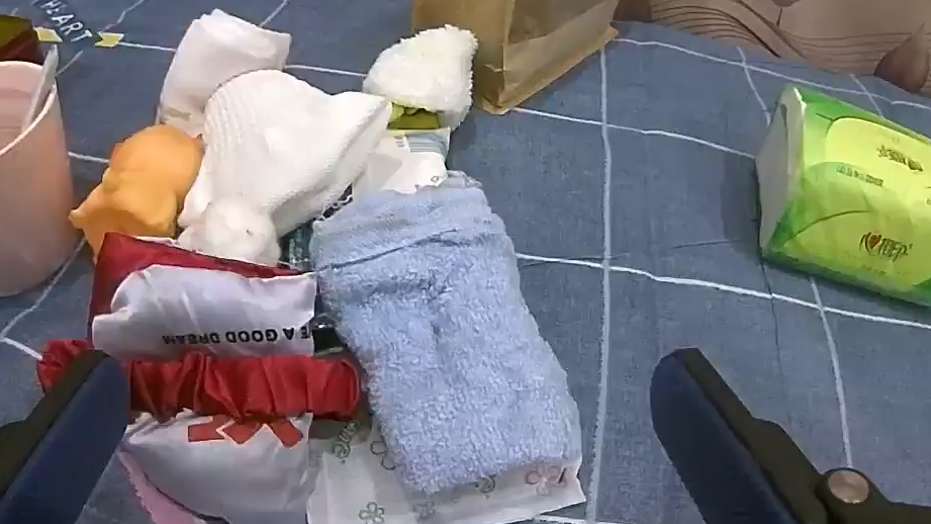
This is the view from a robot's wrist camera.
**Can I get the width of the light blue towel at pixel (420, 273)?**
about 5.8 centimetres

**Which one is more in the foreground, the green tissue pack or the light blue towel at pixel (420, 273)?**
the light blue towel

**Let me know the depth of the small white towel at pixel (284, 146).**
about 24.9 centimetres

